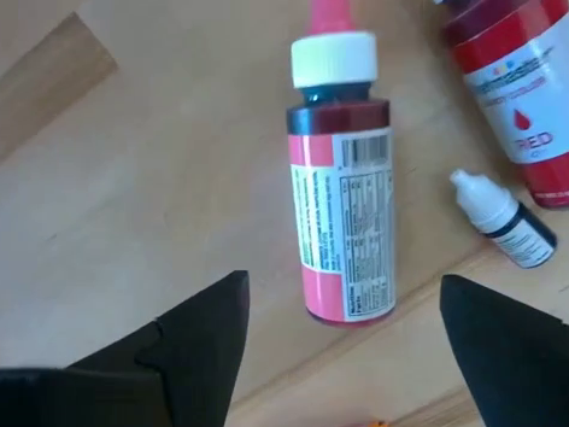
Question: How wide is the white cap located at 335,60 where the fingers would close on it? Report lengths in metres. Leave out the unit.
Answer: 0.014

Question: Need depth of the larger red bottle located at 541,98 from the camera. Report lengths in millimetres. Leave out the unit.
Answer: 116

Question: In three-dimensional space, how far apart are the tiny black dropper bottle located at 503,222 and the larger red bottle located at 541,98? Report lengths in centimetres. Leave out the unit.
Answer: 4.6

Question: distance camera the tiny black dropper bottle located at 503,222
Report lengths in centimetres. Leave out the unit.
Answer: 14.3

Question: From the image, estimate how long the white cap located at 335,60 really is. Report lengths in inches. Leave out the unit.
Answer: 1.0

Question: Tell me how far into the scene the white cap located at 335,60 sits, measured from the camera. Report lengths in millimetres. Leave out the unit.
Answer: 113

